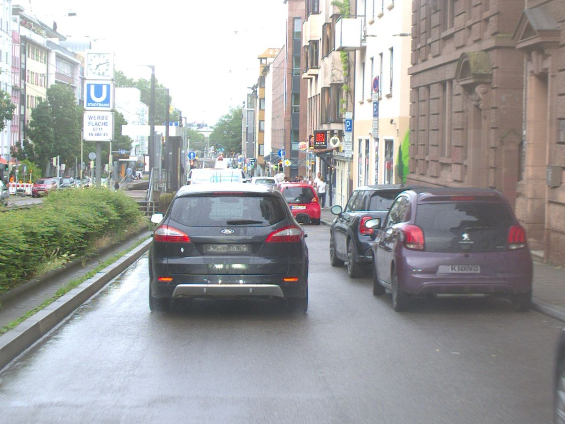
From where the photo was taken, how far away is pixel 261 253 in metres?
14.8

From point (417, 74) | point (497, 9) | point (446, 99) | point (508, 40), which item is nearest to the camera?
point (508, 40)

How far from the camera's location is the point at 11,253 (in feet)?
47.5

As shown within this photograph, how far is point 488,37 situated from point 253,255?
17831 mm

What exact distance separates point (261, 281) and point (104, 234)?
11208 mm

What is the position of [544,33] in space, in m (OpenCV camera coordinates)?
(4.58, -3.10, 24.77)

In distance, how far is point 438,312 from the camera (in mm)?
16976

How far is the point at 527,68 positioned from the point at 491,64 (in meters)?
0.98

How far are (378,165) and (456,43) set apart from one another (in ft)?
64.6

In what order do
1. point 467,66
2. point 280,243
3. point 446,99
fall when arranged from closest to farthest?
point 280,243 → point 467,66 → point 446,99

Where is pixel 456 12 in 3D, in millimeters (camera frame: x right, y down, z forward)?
(4519, -5137, 36715)

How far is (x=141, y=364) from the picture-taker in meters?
11.9

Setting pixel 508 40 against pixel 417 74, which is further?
pixel 417 74

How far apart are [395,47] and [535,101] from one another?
2166 cm

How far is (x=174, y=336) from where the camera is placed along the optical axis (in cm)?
1419

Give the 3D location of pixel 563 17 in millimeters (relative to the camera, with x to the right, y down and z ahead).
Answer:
(4782, -3270, 24089)

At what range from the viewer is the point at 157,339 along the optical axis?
45.0 feet

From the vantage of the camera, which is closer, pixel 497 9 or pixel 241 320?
pixel 241 320

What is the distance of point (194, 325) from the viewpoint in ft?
49.5

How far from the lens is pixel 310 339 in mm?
14025

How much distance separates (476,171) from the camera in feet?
109

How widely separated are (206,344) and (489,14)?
766 inches

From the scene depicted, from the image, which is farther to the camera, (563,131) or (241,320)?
(563,131)
